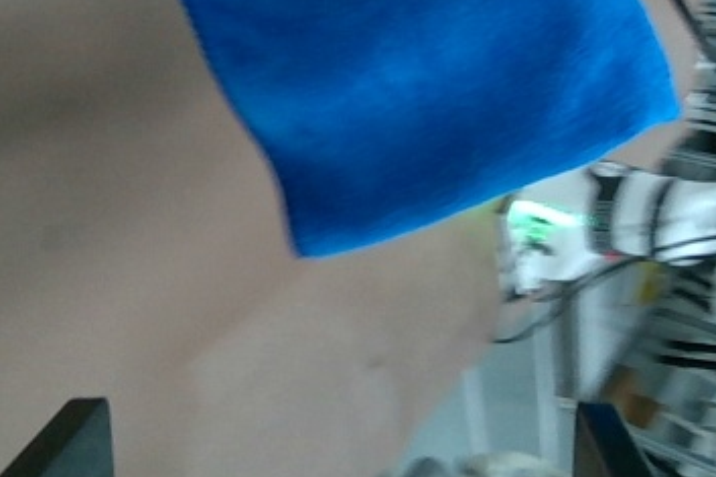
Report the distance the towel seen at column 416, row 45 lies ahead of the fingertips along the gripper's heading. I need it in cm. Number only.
18
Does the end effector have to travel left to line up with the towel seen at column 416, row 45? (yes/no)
no
